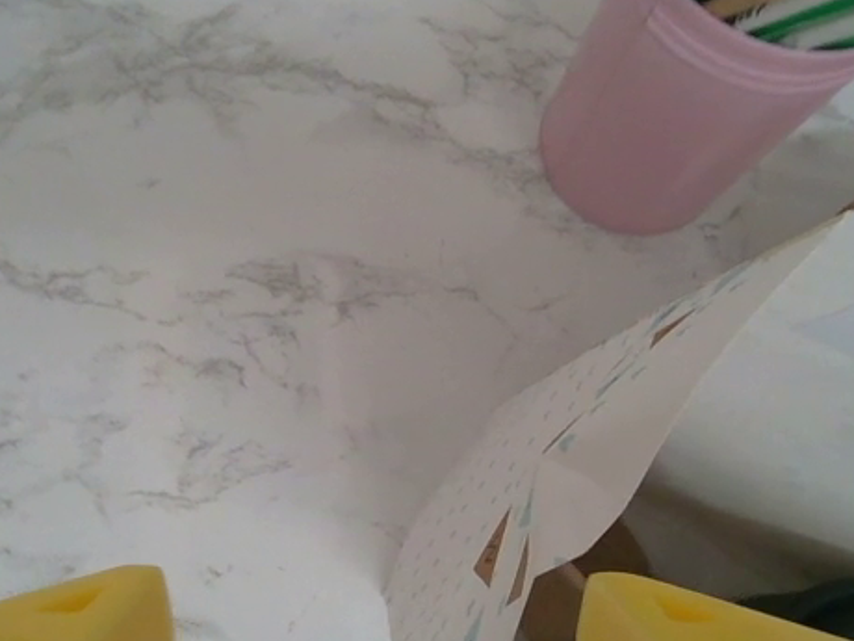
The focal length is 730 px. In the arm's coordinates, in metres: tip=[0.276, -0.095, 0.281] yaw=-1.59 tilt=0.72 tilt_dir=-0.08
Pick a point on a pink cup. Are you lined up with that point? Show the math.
Pink cup: pixel (672, 101)
Where the gripper would land if lowered straight down: (348, 553)
Gap right in the picture ≈ 0.123 m
Gap up in the picture ≈ 0.178 m
Picture right, in the arm's axes = (cos(yaw), sin(yaw)) = (cos(-1.59), sin(-1.59)) = (-0.019, -1.000)
Picture up, in the arm's axes = (-sin(yaw), cos(yaw)) = (1.000, -0.019)
Move = gap right · picture right + gap up · picture up = 0.123 · (-0.019, -1.000) + 0.178 · (1.000, -0.019) = (0.176, -0.126) m
New position = tip + move = (0.276, -0.095) + (0.176, -0.126) = (0.452, -0.221) m
Distance to move = √(0.176² + (-0.126)²) = 0.216 m
Lined up (within 0.02 m)? 0.216 ≥ 0.02, so no
